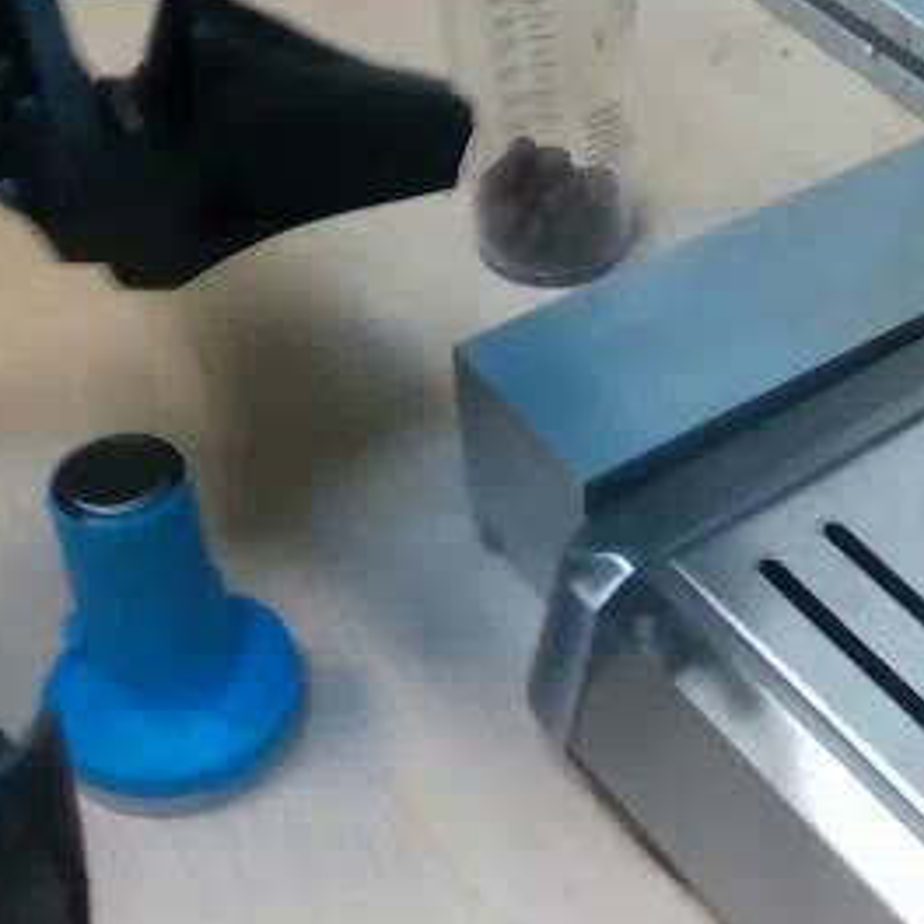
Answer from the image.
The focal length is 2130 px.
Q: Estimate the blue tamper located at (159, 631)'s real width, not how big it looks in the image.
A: About 4.3 centimetres, judging by the image.
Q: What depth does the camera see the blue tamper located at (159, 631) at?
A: Roughly 40.4 centimetres from the viewpoint.
